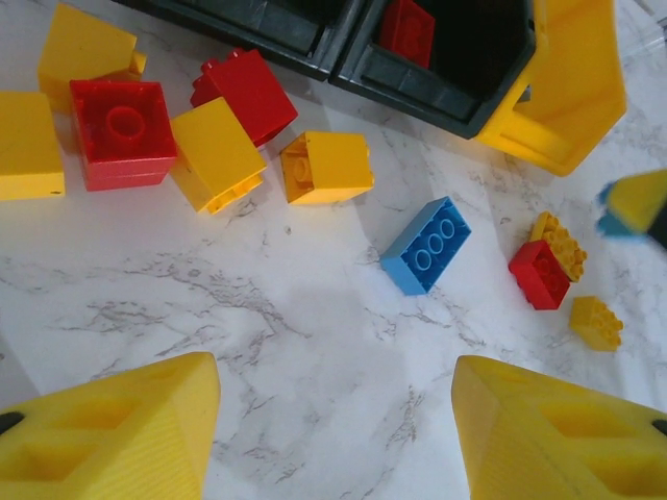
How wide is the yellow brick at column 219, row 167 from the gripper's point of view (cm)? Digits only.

4.2

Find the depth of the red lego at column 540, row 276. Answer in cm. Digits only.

31.9

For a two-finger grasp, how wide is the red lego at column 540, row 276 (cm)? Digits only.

3.8

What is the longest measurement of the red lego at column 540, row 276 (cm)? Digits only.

5.5

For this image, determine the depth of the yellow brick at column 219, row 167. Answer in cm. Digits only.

18.3

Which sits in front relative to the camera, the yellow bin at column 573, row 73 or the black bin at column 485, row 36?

black bin

